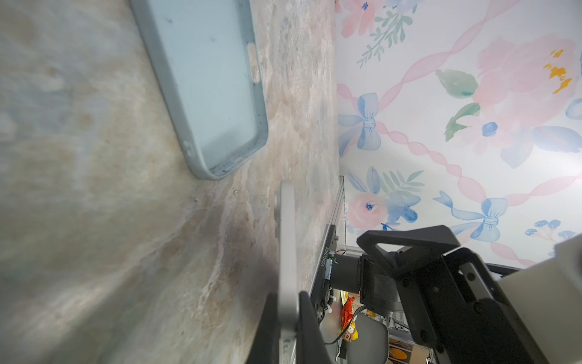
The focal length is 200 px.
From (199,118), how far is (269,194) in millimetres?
93

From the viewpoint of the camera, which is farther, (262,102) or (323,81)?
(323,81)

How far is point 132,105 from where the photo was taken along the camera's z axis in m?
0.077

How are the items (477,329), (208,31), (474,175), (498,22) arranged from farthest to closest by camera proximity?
1. (474,175)
2. (498,22)
3. (477,329)
4. (208,31)

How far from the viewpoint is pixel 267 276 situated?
0.189 metres

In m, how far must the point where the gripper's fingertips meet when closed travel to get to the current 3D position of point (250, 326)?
0.094

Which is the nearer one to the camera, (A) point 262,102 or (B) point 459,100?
(A) point 262,102

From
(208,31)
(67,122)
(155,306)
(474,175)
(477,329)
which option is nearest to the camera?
(67,122)

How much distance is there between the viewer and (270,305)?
83 mm

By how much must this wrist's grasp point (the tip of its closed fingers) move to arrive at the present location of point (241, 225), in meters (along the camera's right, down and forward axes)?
(-0.031, -0.024, 0.053)

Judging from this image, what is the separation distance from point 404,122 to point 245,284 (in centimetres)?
54.2

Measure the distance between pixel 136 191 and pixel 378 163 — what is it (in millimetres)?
610

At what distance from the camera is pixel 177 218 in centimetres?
9.8

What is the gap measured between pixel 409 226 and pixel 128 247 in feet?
2.389

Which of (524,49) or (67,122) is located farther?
(524,49)

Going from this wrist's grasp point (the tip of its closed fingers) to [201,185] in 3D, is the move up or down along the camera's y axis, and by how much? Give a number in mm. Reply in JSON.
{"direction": "up", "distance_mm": 52}

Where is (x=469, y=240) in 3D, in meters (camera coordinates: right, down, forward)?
(0.534, 0.145, 0.587)

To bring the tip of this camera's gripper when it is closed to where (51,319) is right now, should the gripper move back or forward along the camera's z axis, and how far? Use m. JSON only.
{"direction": "back", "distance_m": 0.034}

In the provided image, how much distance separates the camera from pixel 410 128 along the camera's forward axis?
518mm

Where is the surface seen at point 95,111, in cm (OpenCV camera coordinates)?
(-6.3, -2.3, 6.7)

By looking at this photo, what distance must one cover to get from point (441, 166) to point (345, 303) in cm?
48.1

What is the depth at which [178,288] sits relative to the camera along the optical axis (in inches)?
3.93

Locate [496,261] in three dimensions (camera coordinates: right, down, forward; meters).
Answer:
(0.609, 0.201, 0.584)

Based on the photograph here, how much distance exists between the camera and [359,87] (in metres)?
0.522

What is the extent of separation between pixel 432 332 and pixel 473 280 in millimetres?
50

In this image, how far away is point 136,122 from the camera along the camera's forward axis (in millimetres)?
79

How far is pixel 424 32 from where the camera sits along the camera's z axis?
43.0cm
